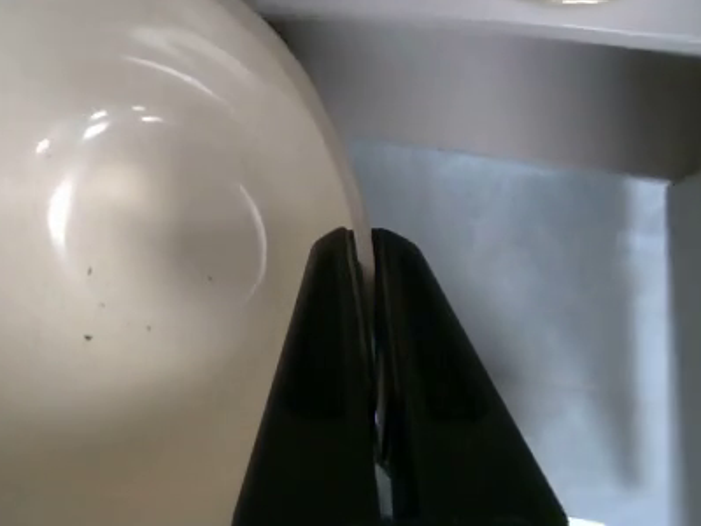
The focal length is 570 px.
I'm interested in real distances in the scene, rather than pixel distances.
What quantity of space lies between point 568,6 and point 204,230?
29.0 centimetres

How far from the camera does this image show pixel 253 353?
0.610ft

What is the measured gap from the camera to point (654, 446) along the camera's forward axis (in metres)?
0.708

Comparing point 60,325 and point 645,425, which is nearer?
point 60,325

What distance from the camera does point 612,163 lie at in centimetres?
63.2

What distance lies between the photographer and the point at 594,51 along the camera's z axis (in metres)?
0.642

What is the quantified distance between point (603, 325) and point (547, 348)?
74 mm

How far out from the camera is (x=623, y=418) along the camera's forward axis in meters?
0.717

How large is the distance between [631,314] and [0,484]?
2.370ft

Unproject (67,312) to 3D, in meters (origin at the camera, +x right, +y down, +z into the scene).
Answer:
(-0.096, 0.017, 0.191)

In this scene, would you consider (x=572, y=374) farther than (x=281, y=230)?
Yes

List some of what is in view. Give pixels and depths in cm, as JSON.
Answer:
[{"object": "bowl", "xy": [63, 263], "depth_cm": 19.3}]

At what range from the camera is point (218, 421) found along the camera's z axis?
0.586ft

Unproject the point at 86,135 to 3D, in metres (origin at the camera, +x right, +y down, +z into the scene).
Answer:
(-0.086, -0.042, 0.184)

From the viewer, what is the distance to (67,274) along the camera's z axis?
0.632 feet

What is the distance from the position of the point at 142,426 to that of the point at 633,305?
2.254 feet

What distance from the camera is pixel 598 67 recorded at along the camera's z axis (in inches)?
25.22

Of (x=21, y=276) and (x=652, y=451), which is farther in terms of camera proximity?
(x=652, y=451)
